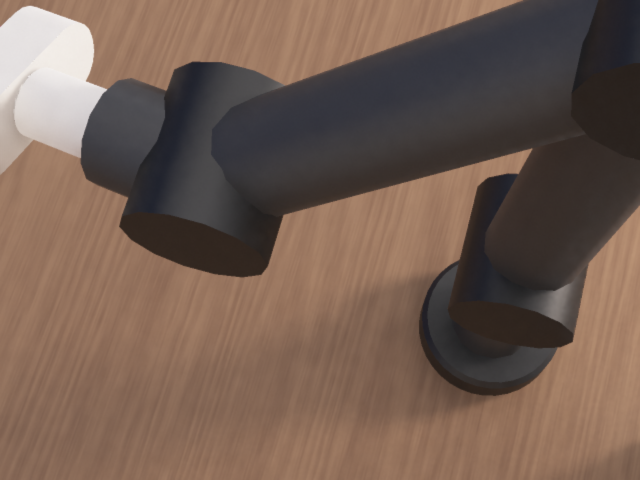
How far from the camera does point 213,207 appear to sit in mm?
585

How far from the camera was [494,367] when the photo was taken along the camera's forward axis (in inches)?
34.80

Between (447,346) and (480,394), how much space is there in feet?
0.170

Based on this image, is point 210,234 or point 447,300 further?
point 447,300

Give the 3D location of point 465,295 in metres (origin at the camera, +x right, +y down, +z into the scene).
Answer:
(0.095, 0.036, 0.735)

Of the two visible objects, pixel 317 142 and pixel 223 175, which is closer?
pixel 317 142

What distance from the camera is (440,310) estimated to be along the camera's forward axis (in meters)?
0.899

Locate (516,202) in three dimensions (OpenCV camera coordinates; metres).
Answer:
(0.113, -0.022, 0.650)

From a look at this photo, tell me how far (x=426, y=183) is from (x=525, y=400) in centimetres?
20.3

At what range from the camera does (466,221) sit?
37.92 inches

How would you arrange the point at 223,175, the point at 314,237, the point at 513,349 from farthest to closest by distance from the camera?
the point at 314,237, the point at 513,349, the point at 223,175

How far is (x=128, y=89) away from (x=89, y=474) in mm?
376

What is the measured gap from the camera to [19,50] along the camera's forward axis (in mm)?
665

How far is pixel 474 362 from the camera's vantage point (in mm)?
885

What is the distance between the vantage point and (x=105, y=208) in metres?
0.964

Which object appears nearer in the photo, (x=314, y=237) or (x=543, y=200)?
(x=543, y=200)

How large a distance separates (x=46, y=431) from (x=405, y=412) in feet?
0.940

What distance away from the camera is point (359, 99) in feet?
1.756

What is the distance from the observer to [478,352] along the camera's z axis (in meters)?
0.881

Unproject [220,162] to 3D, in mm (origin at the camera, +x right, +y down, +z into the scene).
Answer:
(-52, -41, 591)

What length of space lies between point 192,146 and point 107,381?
0.372m

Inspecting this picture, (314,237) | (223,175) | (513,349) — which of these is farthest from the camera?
(314,237)

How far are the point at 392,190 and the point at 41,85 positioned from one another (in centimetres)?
39.3
